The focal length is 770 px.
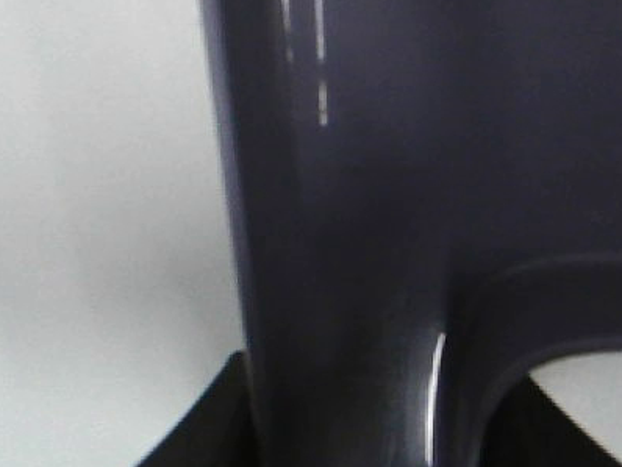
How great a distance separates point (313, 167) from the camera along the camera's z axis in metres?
0.120

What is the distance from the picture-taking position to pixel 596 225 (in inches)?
4.61

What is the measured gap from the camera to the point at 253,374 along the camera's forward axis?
0.112 m

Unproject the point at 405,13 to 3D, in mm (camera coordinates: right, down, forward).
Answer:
(14, -32, 110)

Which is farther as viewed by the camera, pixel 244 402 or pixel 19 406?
pixel 19 406

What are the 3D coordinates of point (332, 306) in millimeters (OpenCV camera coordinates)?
(3, 12, 126)

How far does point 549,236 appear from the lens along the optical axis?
0.119 meters

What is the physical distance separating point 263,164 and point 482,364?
45 mm

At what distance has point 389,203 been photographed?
0.394ft

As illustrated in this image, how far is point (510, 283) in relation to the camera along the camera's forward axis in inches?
4.79

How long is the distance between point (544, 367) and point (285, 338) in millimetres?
42

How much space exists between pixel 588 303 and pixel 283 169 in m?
0.052

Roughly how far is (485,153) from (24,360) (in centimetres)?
8.2

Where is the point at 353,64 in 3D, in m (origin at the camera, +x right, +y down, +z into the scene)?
(0.006, -0.025, 0.114)

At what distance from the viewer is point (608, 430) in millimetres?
116

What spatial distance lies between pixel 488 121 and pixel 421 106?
0.41 inches

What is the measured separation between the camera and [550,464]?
0.083m

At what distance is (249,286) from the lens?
125 mm

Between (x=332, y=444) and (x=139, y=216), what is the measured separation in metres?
0.051
